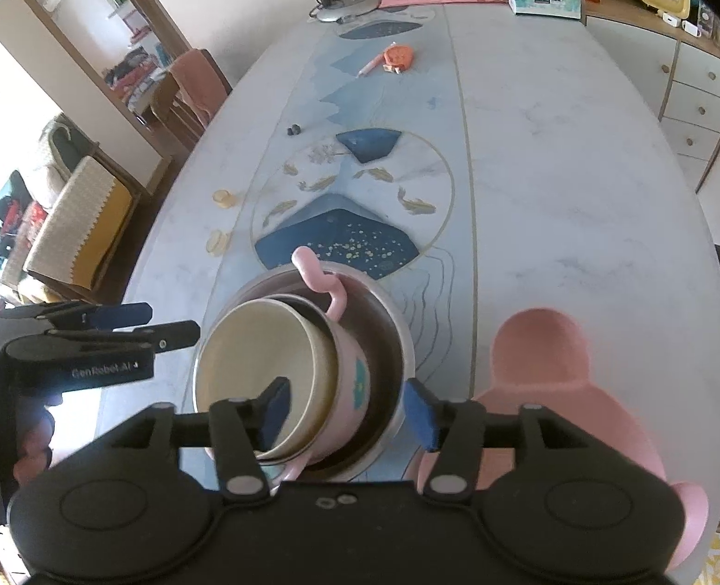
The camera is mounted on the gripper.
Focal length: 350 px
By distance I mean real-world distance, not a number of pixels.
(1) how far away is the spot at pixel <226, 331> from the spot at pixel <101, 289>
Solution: 74.9 inches.
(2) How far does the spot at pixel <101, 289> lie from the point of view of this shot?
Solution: 60.2 inches.
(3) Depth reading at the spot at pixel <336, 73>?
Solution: 21.1 inches.
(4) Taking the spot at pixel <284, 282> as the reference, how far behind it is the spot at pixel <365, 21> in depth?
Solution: 13.7 inches.
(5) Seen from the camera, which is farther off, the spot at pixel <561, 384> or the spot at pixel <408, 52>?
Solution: The spot at pixel <408, 52>.
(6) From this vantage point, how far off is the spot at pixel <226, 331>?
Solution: 7.8 inches.
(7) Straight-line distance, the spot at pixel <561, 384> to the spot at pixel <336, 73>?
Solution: 23.5 inches.
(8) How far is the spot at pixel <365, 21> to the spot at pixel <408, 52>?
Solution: 11.7 inches.
